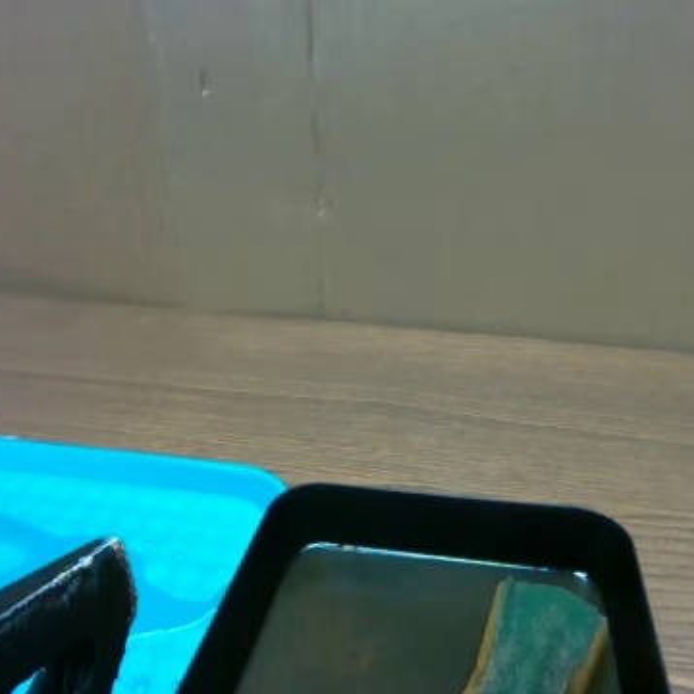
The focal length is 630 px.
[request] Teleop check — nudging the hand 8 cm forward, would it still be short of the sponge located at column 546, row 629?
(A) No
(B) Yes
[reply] B
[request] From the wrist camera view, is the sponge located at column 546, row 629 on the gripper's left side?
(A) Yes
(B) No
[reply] B
